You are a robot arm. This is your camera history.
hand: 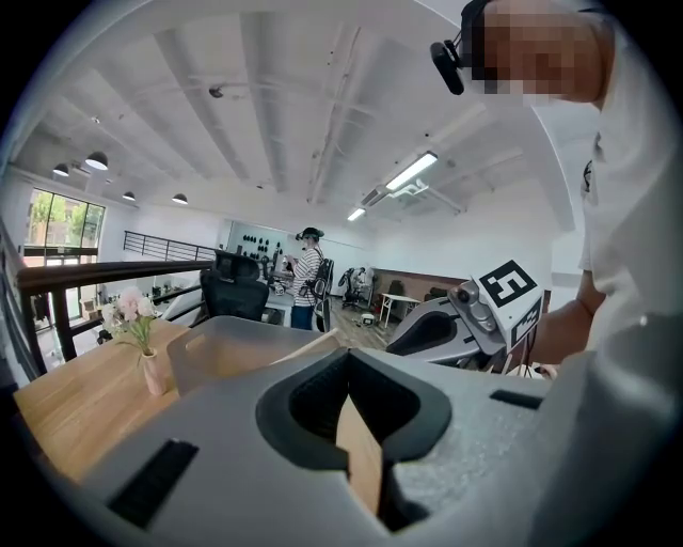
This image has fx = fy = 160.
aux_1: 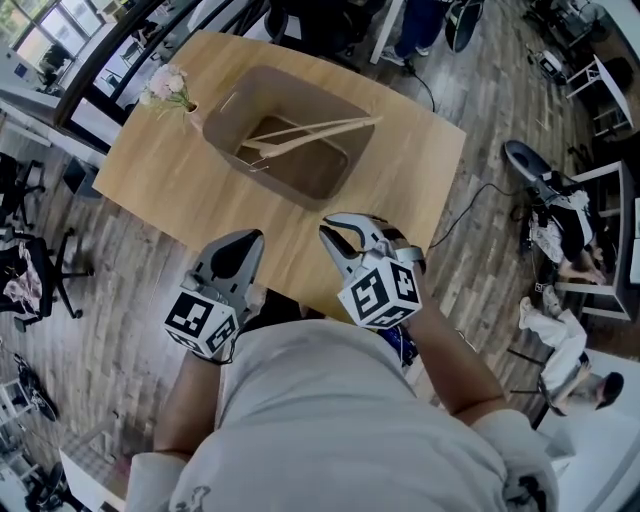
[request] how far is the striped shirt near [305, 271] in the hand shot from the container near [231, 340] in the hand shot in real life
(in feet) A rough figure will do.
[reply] 4 ft
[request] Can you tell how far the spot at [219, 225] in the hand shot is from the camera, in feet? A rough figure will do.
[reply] 16 ft
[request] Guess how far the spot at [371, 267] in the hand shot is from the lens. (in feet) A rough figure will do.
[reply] 19 ft
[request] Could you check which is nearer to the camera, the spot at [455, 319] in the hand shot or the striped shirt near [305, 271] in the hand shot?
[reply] the spot at [455, 319] in the hand shot
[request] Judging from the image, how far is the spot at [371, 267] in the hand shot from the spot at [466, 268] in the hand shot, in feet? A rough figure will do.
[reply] 11 ft
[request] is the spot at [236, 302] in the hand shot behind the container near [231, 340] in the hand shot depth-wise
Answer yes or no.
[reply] yes
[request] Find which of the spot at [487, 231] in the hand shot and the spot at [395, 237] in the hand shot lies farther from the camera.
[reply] the spot at [395, 237] in the hand shot
